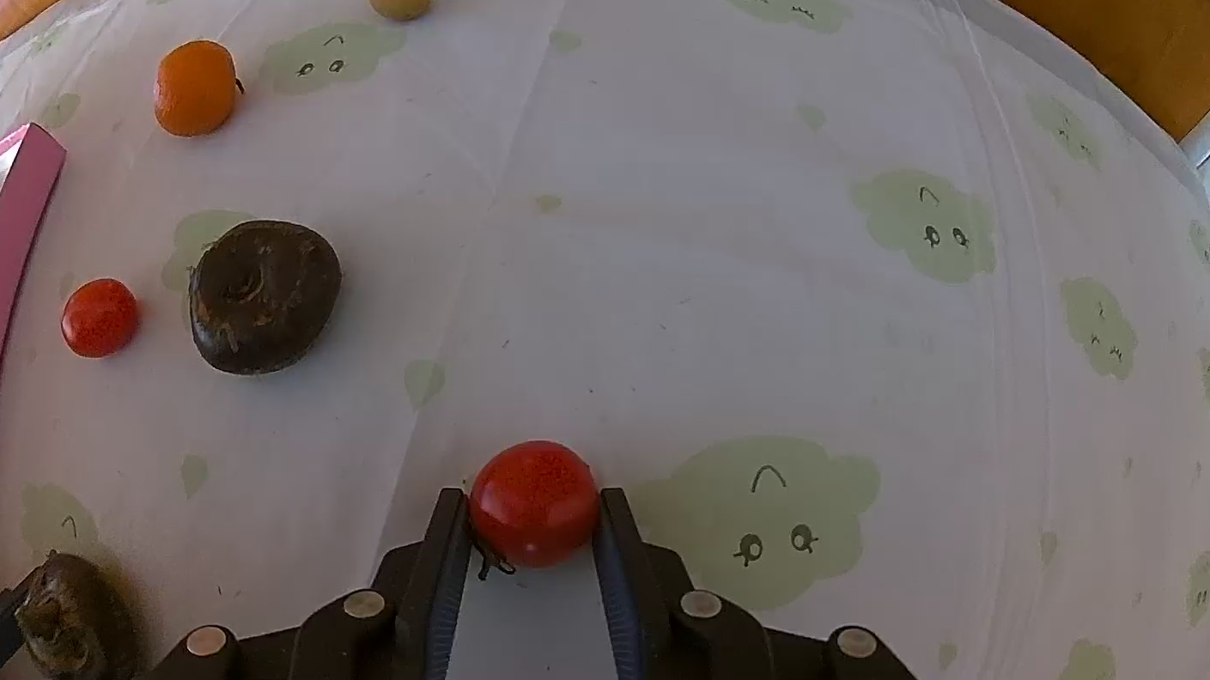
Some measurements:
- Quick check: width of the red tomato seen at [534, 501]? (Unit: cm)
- Just about 2.7cm.
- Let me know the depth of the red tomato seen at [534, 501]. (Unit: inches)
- About 4.1in from the camera.
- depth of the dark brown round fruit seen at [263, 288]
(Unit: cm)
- Around 12.2cm.
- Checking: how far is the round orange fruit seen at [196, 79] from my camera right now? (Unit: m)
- The depth is 0.145m.
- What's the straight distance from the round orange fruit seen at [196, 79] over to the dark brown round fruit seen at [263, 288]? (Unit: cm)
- About 10.4cm apart.
